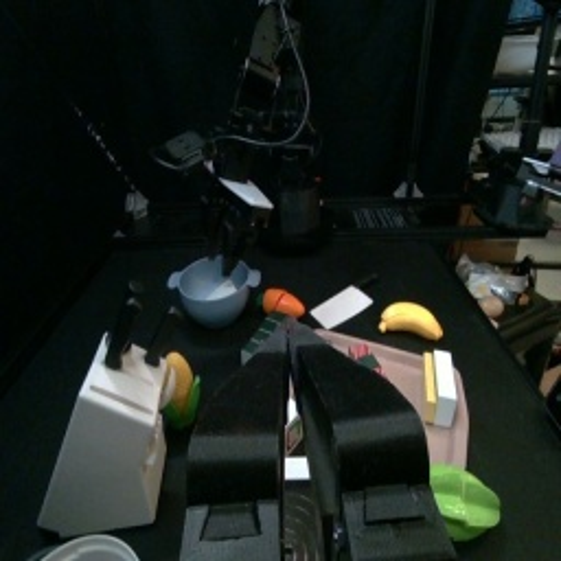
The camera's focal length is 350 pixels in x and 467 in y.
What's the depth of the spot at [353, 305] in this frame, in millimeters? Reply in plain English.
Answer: The estimated depth of the spot at [353, 305] from the camera is 556 mm.
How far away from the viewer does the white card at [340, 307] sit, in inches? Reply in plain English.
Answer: Looking through the camera, the white card at [340, 307] is about 22 in away.
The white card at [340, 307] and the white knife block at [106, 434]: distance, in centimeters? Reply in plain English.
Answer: Between the white card at [340, 307] and the white knife block at [106, 434], the distance is 37 cm.
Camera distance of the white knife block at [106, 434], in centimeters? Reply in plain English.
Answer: The depth of the white knife block at [106, 434] is 28 cm.
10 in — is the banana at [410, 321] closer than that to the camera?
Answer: No
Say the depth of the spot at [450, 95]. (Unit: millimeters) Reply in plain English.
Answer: From the lens, the spot at [450, 95] is about 814 mm away.
